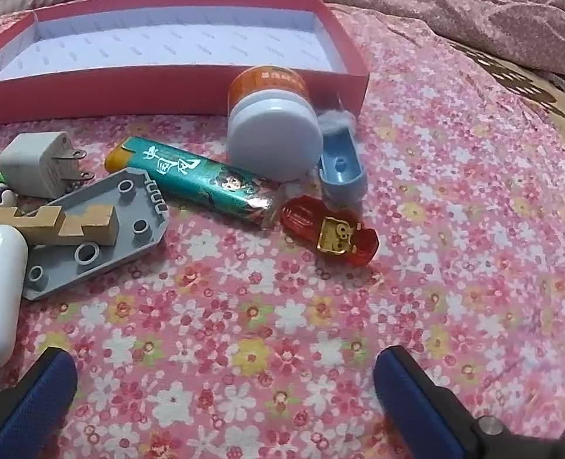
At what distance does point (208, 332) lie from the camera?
0.382 feet

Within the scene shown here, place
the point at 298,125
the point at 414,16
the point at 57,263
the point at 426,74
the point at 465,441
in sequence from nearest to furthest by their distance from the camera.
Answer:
the point at 465,441, the point at 57,263, the point at 298,125, the point at 426,74, the point at 414,16

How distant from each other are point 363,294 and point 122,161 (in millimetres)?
116

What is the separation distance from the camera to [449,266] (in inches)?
5.71

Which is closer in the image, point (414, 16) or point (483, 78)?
point (483, 78)

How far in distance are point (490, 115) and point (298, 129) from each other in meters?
0.202

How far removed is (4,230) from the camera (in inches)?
3.97

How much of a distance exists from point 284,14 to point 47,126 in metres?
0.231

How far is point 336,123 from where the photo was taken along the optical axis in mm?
173

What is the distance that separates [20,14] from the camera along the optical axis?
1.370 ft

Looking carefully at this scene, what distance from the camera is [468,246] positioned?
0.153 metres

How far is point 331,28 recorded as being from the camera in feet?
0.802

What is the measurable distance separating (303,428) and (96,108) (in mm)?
187

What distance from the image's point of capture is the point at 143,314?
0.117m

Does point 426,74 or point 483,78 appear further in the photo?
point 483,78

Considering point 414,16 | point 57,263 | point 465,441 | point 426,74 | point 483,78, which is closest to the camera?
point 465,441

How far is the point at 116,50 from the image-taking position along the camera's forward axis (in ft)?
0.764

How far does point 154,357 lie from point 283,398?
4.5 cm

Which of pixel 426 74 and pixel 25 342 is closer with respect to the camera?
pixel 25 342

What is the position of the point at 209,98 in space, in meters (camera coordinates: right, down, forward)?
(-0.037, -0.070, 0.180)

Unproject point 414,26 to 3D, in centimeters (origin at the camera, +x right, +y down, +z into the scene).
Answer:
(20.6, -30.0, 45.2)

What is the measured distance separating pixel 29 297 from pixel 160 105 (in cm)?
12.1

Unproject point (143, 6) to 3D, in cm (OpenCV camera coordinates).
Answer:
(-12.0, -21.2, 27.2)
